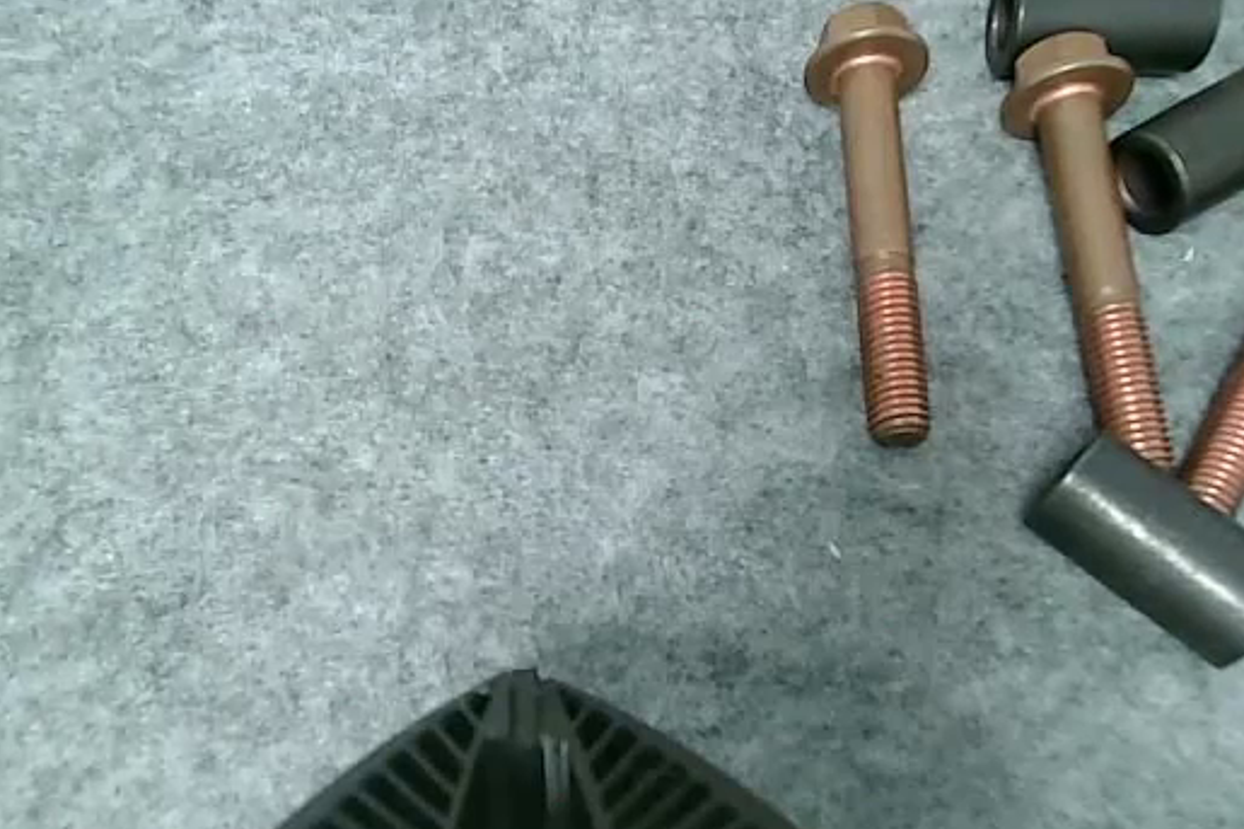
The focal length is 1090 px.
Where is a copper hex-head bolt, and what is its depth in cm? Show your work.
Pixel: (868, 59)
Edges: (867, 3), (867, 407)
Apparent span = 407 - 3 = 404 px
Physical span ≈ 6.9 cm
Distance from the camera = focal length · physical span / apparent span = 1090 · 6.9 / 404 = 18.6 cm
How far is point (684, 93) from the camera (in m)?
0.198
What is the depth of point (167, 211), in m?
0.192
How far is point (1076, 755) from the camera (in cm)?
15.8
